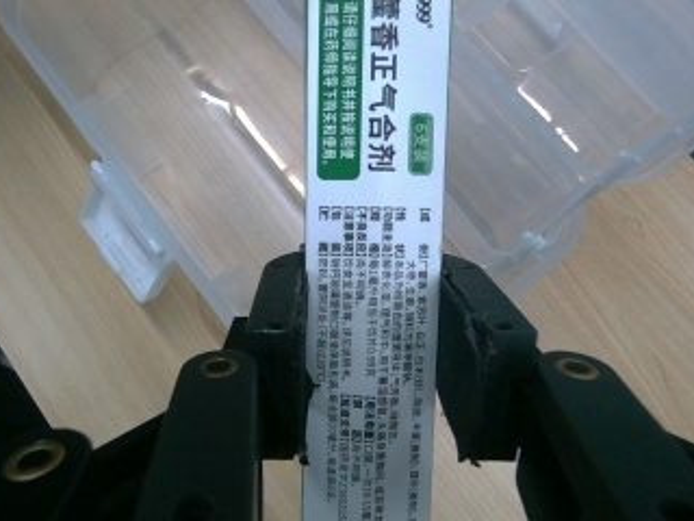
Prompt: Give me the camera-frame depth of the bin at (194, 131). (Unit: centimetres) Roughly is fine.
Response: The depth is 35 cm.

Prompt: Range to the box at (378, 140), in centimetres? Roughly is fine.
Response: Looks like 9 cm.

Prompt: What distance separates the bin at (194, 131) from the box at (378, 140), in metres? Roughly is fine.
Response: The distance is about 0.29 m.

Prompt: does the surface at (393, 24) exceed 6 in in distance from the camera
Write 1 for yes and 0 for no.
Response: 0

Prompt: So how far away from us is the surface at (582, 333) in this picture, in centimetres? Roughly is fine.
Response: Estimated at 34 cm.

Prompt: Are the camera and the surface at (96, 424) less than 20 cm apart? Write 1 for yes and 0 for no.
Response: 0

